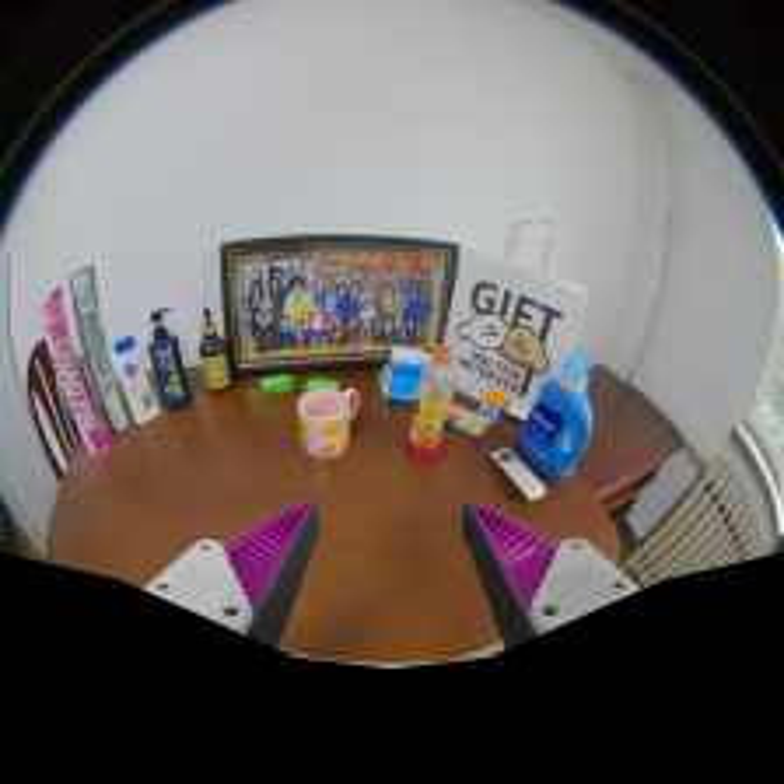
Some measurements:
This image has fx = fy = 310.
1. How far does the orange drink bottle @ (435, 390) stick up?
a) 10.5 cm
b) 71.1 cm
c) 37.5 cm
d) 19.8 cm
d)
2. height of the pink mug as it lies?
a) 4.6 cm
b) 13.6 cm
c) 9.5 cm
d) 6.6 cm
c)
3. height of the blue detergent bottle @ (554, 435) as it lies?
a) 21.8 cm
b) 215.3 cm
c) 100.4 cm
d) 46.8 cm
a)
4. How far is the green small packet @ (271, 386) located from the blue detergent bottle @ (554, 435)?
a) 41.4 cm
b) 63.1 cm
b)
